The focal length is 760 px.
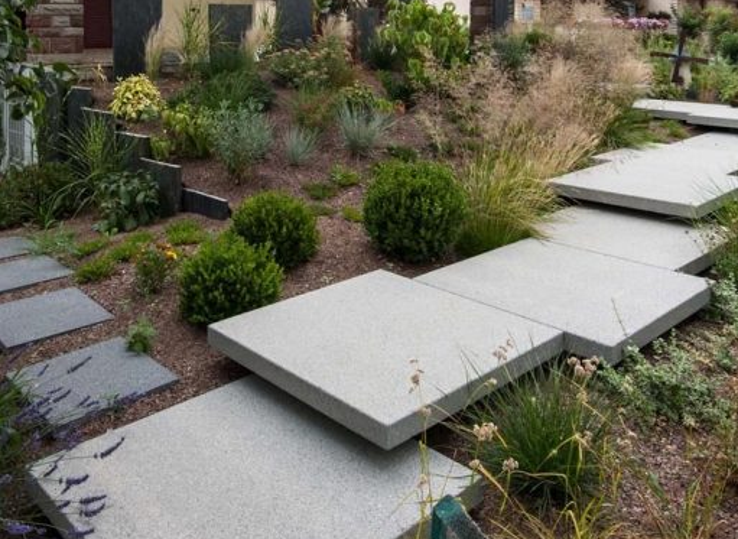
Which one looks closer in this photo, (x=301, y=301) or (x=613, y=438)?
(x=613, y=438)

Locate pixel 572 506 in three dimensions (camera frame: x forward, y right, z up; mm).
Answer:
(2224, 576, -670)

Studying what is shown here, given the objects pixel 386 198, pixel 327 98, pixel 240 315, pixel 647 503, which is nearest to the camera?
pixel 647 503

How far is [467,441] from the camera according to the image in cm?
256

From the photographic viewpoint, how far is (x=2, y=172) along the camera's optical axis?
6.30 metres

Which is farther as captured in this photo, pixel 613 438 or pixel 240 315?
pixel 240 315

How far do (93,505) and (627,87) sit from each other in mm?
6011

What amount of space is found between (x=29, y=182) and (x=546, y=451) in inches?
166

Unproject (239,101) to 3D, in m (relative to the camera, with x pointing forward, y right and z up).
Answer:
(5.48, -0.95, 1.23)

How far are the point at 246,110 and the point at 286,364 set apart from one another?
122 inches

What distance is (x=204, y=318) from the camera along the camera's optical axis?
10.4 feet

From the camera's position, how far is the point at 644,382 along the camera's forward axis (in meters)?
2.74

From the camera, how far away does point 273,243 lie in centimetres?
371

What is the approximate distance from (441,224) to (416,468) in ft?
5.55

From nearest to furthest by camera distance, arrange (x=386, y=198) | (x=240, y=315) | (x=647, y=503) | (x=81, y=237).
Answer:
(x=647, y=503)
(x=240, y=315)
(x=386, y=198)
(x=81, y=237)

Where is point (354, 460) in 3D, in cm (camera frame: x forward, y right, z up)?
(237, -5, -59)

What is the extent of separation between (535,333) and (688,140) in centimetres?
457

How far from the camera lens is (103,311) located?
135 inches

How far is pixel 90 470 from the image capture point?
2279 millimetres

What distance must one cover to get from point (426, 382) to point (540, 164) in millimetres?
2542

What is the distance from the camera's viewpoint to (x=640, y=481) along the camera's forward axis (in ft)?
7.48

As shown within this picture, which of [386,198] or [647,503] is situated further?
[386,198]

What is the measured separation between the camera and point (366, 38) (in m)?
7.44
